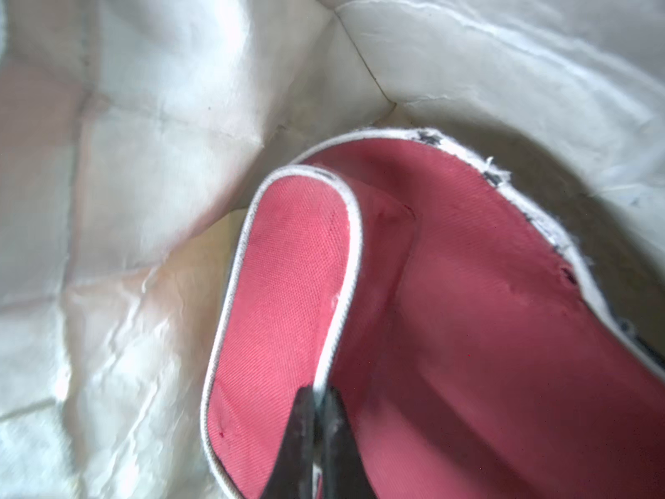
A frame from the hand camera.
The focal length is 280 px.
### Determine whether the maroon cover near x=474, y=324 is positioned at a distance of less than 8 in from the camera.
Yes.

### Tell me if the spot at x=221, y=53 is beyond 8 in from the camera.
No.

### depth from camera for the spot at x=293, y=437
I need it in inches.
2.8

